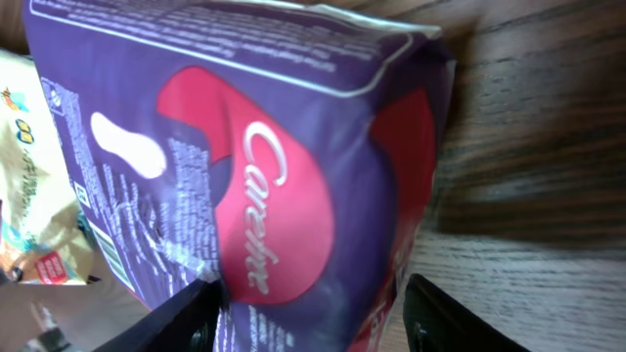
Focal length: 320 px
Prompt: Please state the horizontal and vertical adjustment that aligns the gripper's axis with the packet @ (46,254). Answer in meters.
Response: Left 0.228 meters, then down 0.104 meters.

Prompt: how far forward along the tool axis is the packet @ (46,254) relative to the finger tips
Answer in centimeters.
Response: Around 14.4 centimeters.

